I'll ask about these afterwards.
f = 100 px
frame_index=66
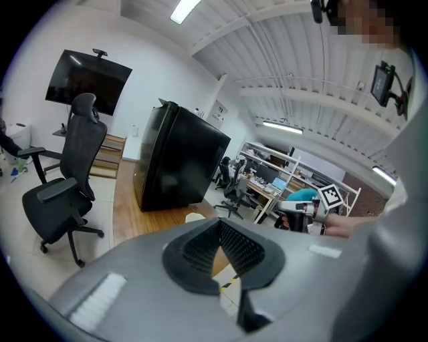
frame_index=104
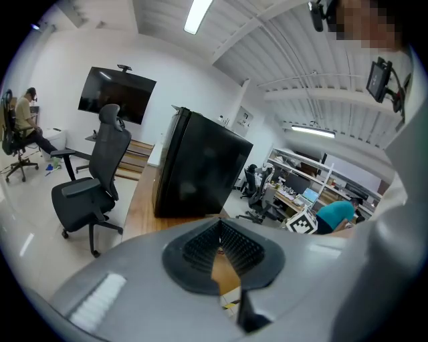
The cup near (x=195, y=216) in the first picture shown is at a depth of 0.44 m.
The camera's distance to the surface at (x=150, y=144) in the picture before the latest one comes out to 0.36 m.
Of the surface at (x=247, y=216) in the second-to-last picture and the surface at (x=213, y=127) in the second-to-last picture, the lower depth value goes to the surface at (x=213, y=127) in the second-to-last picture.
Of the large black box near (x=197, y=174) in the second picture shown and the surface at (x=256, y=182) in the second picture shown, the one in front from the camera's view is the large black box near (x=197, y=174) in the second picture shown.
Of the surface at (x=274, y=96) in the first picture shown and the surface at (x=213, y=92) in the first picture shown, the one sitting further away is the surface at (x=213, y=92) in the first picture shown.
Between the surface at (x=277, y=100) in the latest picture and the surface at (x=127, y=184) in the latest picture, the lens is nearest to the surface at (x=127, y=184) in the latest picture.
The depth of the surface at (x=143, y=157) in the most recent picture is 1.65 m.
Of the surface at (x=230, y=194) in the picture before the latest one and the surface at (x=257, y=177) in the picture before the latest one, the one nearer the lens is the surface at (x=230, y=194) in the picture before the latest one.
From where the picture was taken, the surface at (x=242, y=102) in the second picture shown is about 1.97 m away.
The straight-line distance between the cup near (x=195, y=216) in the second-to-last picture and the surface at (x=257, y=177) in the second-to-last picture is 2.64 m.
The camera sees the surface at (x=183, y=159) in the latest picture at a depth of 0.37 m.
